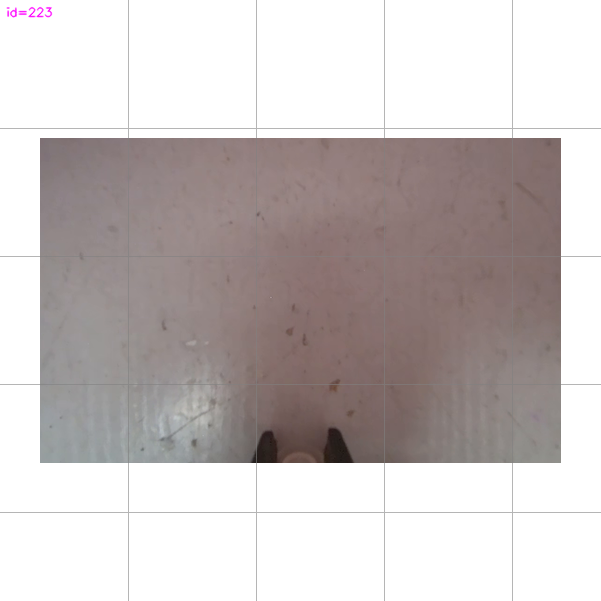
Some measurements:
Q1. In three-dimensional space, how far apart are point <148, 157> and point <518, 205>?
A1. ~104 mm

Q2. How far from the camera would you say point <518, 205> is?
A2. ~86 mm

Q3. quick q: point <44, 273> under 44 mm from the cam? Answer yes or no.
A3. no

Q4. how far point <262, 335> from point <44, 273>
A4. ~66 mm

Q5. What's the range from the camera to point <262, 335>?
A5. ~96 mm

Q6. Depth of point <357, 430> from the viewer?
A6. ~101 mm

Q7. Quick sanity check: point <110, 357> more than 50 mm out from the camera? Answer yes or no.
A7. yes

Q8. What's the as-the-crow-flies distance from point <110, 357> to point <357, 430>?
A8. ~78 mm

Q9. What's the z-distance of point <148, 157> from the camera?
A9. ~85 mm

